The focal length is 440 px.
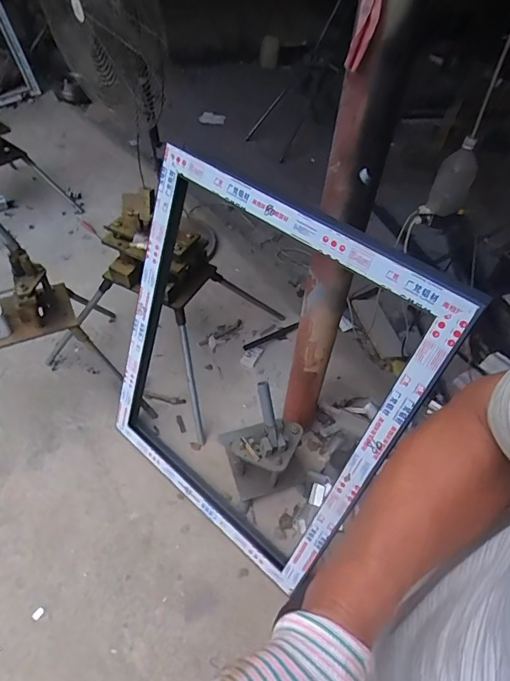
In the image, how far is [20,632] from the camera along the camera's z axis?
3.915 feet

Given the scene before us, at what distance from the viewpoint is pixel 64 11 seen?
1576 millimetres

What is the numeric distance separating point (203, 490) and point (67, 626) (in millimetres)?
512

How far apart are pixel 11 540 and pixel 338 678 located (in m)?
1.399

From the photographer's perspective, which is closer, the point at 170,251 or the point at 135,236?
the point at 170,251

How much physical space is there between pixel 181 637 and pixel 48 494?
0.605 metres

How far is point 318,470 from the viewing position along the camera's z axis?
156.8 cm

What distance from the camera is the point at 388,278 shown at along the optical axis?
83.8cm

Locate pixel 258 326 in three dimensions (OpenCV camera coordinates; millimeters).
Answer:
(17, -66, 2047)

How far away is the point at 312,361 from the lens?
4.309 feet

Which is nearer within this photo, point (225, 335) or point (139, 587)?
point (139, 587)

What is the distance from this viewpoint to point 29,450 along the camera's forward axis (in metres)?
1.520

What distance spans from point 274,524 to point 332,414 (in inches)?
17.84

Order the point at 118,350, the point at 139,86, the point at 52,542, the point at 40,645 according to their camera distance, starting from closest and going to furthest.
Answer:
the point at 40,645
the point at 52,542
the point at 139,86
the point at 118,350

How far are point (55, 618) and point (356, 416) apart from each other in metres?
1.132

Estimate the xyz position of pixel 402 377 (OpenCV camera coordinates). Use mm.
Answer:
(292, 74, 869)

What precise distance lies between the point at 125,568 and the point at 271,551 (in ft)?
1.430

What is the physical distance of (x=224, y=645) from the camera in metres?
1.199

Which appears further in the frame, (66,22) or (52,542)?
(66,22)

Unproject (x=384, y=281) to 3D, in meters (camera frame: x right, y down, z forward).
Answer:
(0.250, -0.113, 0.847)

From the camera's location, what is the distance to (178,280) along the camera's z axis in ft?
4.776

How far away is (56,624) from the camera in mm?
1210

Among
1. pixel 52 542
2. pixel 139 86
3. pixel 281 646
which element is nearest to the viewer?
pixel 281 646
